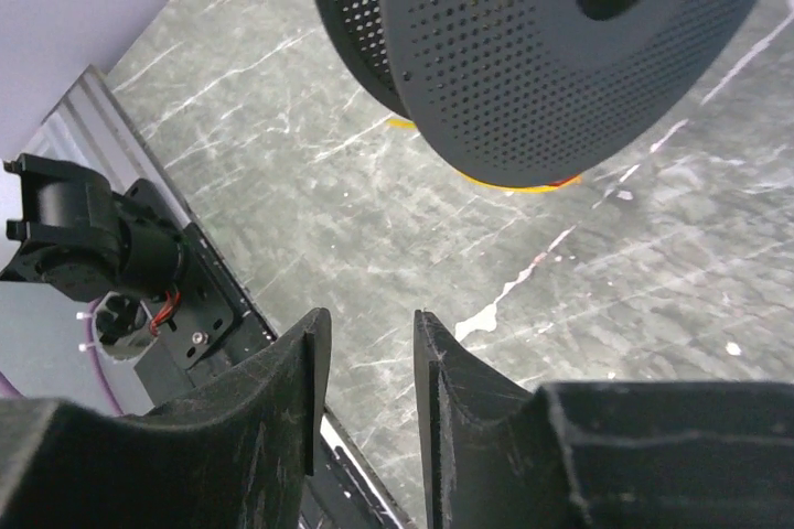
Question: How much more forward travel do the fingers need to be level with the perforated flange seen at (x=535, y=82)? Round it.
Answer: ~9 centimetres.

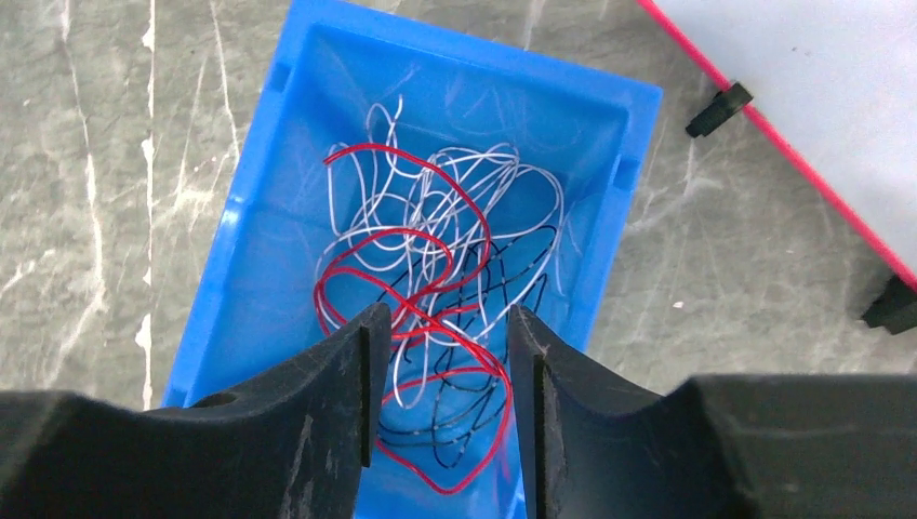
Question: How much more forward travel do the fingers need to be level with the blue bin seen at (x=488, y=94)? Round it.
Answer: ~11 centimetres.

